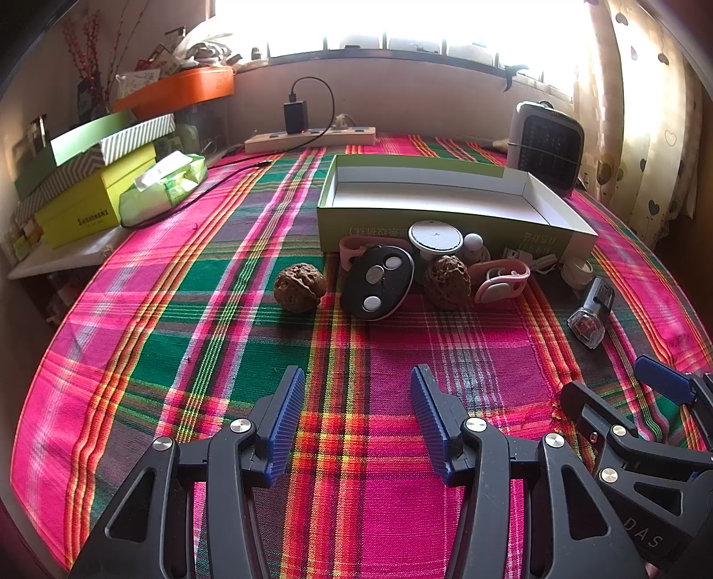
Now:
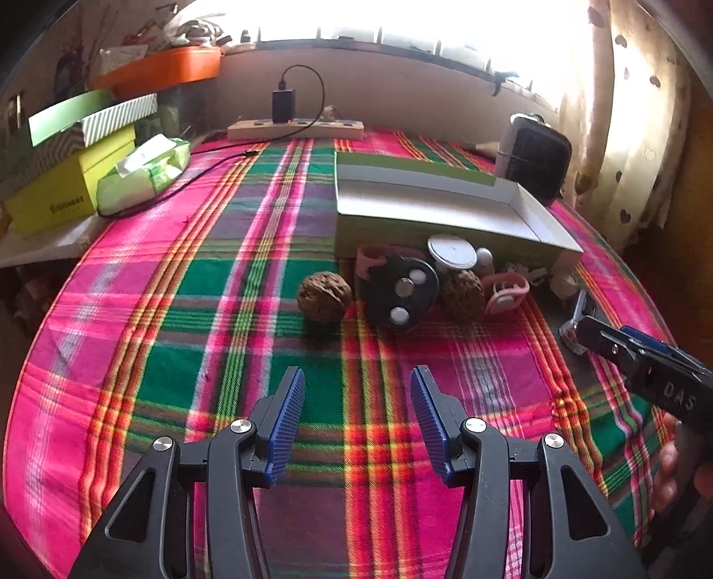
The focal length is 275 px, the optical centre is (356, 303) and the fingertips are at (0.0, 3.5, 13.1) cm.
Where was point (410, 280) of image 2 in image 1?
[381, 266]
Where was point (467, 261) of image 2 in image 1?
[450, 246]
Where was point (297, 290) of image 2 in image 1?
[274, 281]
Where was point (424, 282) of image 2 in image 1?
[397, 268]
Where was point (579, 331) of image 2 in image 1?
[592, 321]
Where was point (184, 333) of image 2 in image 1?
[178, 323]
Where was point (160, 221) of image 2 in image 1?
[174, 229]
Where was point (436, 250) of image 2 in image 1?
[416, 237]
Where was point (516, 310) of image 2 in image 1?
[516, 300]
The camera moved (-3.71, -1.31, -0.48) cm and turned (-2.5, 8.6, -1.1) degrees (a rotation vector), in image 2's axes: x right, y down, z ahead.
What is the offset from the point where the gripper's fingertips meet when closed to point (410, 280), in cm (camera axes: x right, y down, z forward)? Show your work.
In image 1: (381, 266)
Lens distortion: small
Corrected for the turn = (381, 266) rotated by (2.5, -8.6, 1.1) degrees = (340, 254)
Parallax in x = 340 - 410 = -70 px
Pixels from centre = 340 - 356 = -16 px
Depth = (focal length × move right - pixels from centre × move ahead) / parallax = (275 × (-3.71) - (-16) × (-0.48)) / (-70) = (-1020.25 - 7.68) / (-70) = -1027.93 / (-70) = 14.7 cm
Right of the camera = (x - centre x) × depth / focal length = (410 - 356) × 14.7 / 275 = 2.9 cm
Down from the camera = (y - centre y) × depth / focal length = (280 - 303) × 14.7 / 275 = -1.2 cm
Offset = (right, down, depth) - fingertips = (2.9, -1.2, 14.7) - (0.0, 3.5, 13.1) = (2.9, -4.7, 1.6) cm
If I closed now, would that point be between the fingertips? no
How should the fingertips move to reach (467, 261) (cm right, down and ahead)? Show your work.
In image 1: (450, 246)
Lens distortion: small
Corrected for the turn = (450, 246) rotated by (2.5, -8.6, 1.1) degrees = (408, 237)
Parallax in x = 408 - 467 = -59 px
Pixels from centre = 408 - 356 = 52 px
Depth = (focal length × move right - pixels from centre × move ahead) / parallax = (275 × (-3.71) - 52 × (-0.48)) / (-59) = (-1020.25 - (-24.96)) / (-59) = -995.29 / (-59) = 16.9 cm
Right of the camera ≈ 7.3 cm
Down from the camera ≈ -2.8 cm
Offset = (right, down, depth) - fingertips = (7.3, -2.8, 16.9) - (0.0, 3.5, 13.1) = (7.3, -6.3, 3.8) cm
If I closed now, would that point be between the fingertips? no
